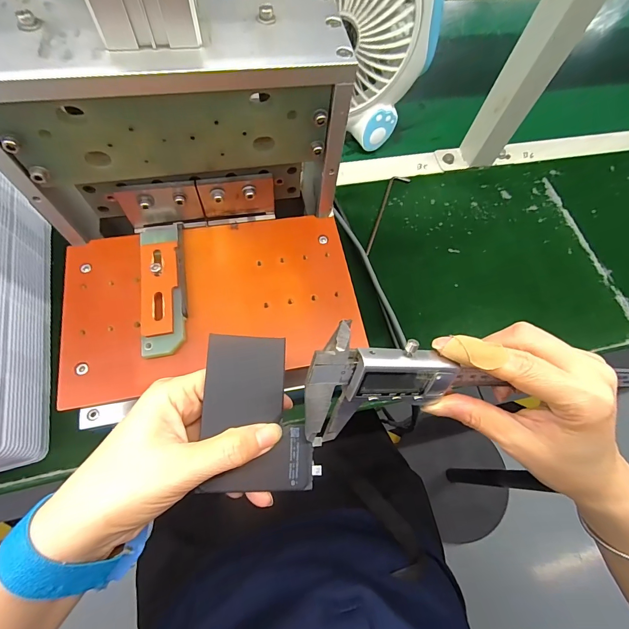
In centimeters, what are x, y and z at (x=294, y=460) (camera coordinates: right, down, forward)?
(-1.2, 8.6, 20.4)

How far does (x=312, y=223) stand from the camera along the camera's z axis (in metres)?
0.318

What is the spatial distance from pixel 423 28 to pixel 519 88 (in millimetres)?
132

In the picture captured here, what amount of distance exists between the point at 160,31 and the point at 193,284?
0.162 m

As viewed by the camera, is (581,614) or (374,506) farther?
(581,614)

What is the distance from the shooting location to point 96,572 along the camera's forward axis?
0.182 m

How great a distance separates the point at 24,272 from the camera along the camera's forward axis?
0.352 meters

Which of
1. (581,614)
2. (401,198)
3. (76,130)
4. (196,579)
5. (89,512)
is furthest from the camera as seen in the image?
(581,614)

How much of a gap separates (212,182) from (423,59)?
13.15 inches

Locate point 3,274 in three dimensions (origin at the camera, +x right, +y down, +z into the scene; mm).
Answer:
(-288, -37, 322)

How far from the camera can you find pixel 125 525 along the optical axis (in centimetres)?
16.7

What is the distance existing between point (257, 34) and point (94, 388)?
0.848 ft

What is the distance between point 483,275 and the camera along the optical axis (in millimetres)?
444

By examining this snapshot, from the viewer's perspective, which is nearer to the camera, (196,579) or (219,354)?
(219,354)

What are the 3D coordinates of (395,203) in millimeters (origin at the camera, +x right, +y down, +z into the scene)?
(111, -152, 477)

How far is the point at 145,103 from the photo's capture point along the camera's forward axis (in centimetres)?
20.6

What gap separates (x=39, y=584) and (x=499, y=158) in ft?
2.104

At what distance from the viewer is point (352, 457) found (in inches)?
19.73

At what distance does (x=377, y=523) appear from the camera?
413 mm

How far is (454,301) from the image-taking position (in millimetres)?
426

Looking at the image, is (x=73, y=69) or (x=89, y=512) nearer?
(x=89, y=512)

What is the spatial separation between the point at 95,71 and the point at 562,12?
42.5 centimetres

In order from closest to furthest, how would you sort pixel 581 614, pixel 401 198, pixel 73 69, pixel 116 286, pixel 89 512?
pixel 89 512 → pixel 73 69 → pixel 116 286 → pixel 401 198 → pixel 581 614
